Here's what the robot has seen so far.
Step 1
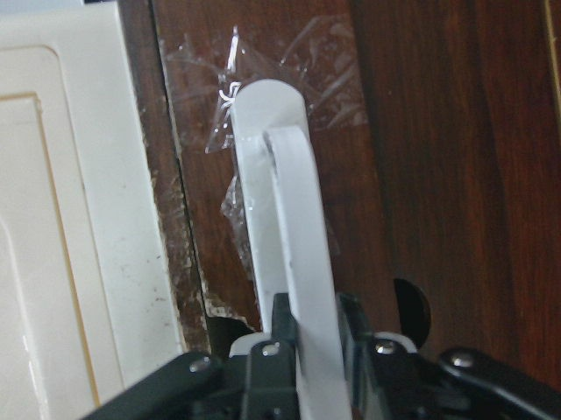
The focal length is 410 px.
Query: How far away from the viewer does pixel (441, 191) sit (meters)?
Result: 0.187
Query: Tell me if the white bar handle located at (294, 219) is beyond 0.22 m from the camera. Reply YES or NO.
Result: NO
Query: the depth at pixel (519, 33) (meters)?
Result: 0.190
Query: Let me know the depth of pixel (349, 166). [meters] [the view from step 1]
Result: 0.175
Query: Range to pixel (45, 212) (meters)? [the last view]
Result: 0.167
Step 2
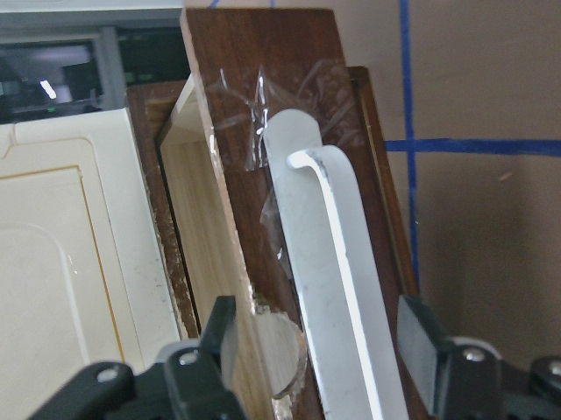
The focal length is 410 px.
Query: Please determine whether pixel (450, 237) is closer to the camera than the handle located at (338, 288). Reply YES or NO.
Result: NO
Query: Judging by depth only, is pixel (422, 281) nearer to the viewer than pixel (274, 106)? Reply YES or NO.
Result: NO
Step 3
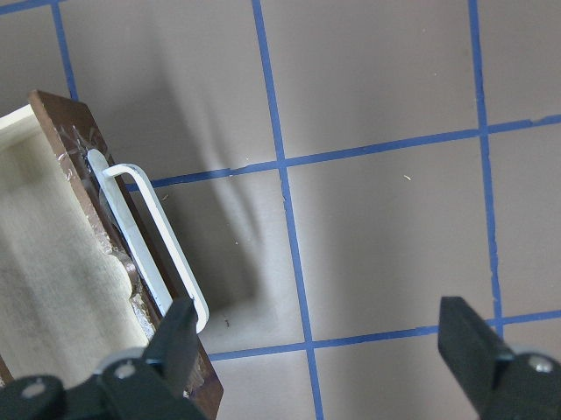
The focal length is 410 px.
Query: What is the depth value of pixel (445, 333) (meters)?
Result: 0.140
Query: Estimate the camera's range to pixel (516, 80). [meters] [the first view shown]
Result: 0.191
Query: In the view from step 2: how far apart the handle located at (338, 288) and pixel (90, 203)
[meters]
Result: 0.198
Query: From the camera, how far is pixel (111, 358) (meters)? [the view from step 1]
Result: 0.172
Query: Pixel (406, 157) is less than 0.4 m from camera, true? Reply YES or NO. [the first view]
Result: YES
